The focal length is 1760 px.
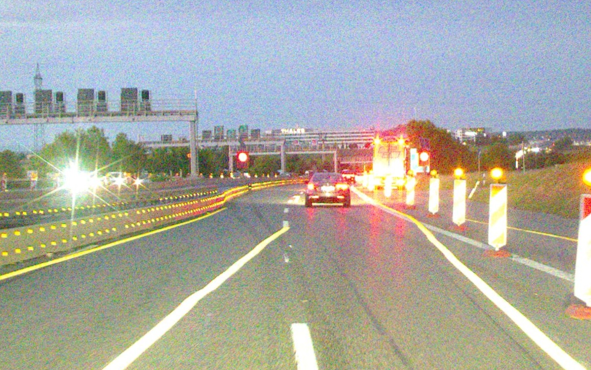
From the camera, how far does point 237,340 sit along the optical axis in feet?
50.0

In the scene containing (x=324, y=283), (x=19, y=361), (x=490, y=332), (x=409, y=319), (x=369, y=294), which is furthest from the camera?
(x=324, y=283)

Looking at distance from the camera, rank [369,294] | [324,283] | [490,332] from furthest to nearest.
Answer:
[324,283]
[369,294]
[490,332]

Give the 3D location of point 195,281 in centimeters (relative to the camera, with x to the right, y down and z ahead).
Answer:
(-131, 126, 2305)

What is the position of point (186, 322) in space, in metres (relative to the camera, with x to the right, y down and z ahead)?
(-1.05, 1.31, 16.95)

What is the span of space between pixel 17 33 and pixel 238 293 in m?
8.32

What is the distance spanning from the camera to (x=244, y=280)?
23.2 m

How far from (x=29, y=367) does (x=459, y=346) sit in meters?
3.79

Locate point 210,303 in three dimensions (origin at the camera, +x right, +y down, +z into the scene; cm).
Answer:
(-92, 127, 1911)

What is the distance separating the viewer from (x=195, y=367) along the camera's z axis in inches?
521

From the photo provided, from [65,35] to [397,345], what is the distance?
14.1 meters

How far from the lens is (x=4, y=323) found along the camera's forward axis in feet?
55.3

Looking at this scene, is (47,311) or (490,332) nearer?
(490,332)

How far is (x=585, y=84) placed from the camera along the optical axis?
17.9m

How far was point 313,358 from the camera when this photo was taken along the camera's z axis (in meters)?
13.8

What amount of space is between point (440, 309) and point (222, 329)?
10.5 feet

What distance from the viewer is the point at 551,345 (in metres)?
14.8

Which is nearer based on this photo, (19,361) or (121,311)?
(19,361)

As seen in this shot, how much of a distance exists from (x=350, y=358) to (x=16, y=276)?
10.6m

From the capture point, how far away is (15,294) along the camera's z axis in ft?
67.0

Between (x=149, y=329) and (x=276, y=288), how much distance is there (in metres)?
5.70

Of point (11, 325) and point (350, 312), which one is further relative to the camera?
point (350, 312)

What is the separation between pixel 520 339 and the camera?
1538 centimetres
